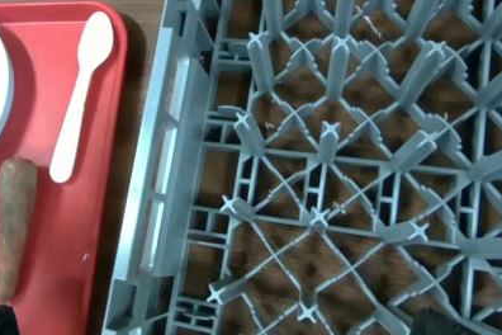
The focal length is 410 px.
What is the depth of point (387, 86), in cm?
31.3
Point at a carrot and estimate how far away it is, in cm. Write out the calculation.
Pixel: (19, 170)
Edges: (14, 294), (17, 158)
Size in pixels = √((17 − 14)² + (294 − 158)²) = 136 px
Physical size ≈ 11.8 cm
Depth = focal length × physical size ÷ size in pixels = 410 × 11.8 ÷ 136 = 35.6 cm
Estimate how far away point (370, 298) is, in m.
0.294
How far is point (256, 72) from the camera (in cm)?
29.4
